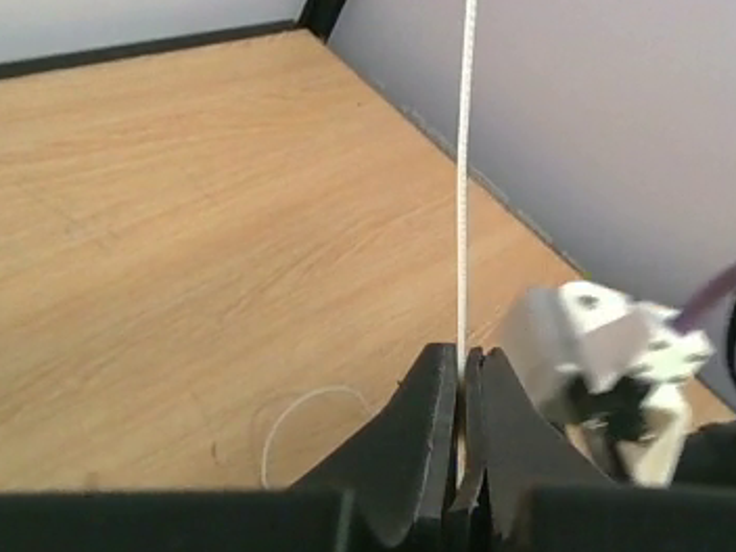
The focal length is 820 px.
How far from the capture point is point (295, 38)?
83.6 cm

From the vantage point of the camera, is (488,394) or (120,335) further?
(120,335)

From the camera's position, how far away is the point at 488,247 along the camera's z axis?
2.387 ft

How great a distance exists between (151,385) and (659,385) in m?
0.341

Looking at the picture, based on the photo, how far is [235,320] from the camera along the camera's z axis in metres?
0.554

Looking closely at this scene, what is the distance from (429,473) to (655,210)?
73.8 cm

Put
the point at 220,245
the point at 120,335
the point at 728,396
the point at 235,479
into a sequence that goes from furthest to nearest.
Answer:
the point at 728,396, the point at 220,245, the point at 120,335, the point at 235,479

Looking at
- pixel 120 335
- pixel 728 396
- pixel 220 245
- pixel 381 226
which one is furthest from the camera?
pixel 728 396

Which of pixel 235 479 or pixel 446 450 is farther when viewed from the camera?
pixel 235 479

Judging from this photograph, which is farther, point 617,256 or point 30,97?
point 617,256

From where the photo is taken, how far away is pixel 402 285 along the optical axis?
0.646 metres

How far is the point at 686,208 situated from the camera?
747 mm

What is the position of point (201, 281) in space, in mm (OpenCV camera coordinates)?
(-111, 3, 567)

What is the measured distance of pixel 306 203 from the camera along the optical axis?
0.666 metres

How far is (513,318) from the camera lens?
0.268 meters

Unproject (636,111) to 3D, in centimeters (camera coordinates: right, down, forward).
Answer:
(25.2, -15.4, 74.5)

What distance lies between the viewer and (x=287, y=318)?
0.574 metres

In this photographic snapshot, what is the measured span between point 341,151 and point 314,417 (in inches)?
11.39

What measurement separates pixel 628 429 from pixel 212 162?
482 millimetres

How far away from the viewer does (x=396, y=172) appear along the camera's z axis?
0.748 meters

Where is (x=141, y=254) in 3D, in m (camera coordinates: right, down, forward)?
(-0.149, -0.015, 0.562)

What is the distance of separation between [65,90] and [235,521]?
0.663m

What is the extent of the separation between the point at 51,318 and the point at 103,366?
43 mm
